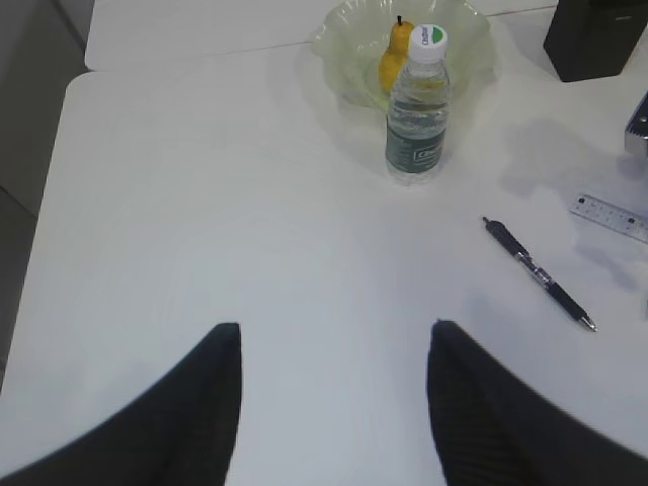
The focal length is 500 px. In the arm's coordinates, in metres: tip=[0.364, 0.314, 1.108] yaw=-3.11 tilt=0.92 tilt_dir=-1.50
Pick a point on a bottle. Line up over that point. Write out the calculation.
Bottle: pixel (417, 100)
Going straight down, the gripper lands at: (350, 482)
Offset right in the image ≈ 0.069 m
Offset up in the image ≈ 0.300 m
Image right, in the arm's axes = (cos(yaw), sin(yaw)) = (cos(-3.11), sin(-3.11)) = (-1.000, -0.032)
Image up, in the arm's axes = (-sin(yaw), cos(yaw)) = (0.032, -1.000)
Move = offset right × image right + offset up × image up = 0.069 × (-1.000, -0.032) + 0.300 × (0.032, -1.000) = (-0.059, -0.302) m
New position = tip + move = (0.364, 0.314) + (-0.059, -0.302) = (0.305, 0.012) m
Length of the move = √((-0.059)² + (-0.302)²) = 0.308 m
Lined up to begin with (within 0.02 m)? 0.308 ≥ 0.02, so no
